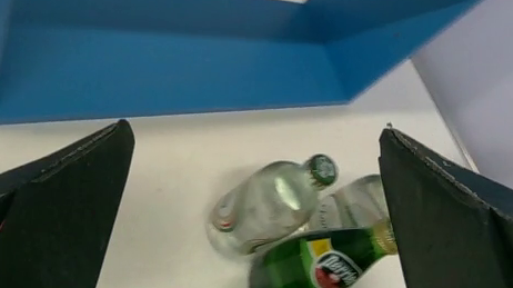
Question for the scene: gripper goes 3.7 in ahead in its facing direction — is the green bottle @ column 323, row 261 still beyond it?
no
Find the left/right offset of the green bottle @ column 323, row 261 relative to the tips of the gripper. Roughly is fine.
right by 2 in
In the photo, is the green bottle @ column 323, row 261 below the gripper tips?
yes
